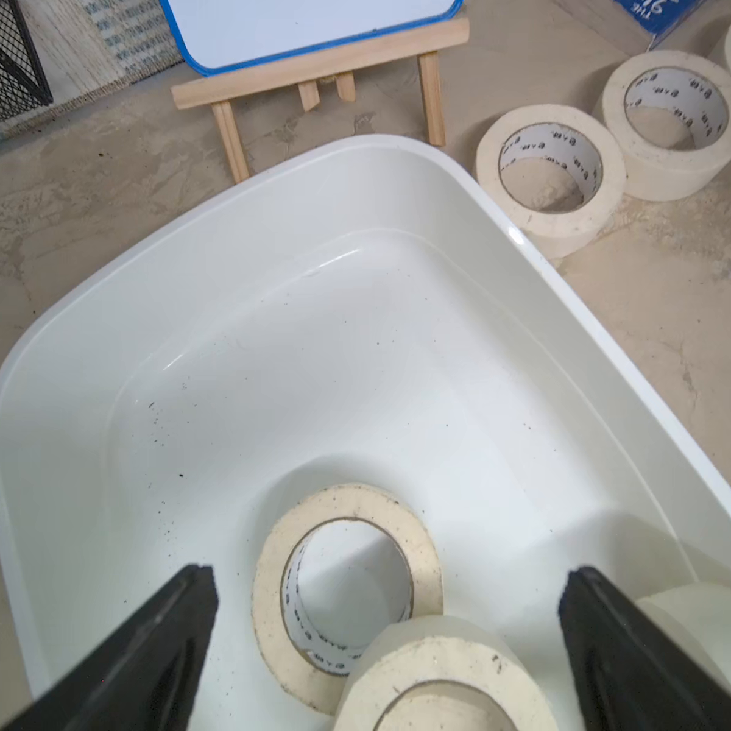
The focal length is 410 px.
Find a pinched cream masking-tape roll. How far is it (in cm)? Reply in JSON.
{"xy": [677, 82], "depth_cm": 34.4}
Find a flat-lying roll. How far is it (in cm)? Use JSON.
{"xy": [437, 674], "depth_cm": 20.1}
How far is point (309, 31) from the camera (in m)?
0.284
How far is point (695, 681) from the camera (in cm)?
6.4
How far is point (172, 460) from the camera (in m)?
0.302
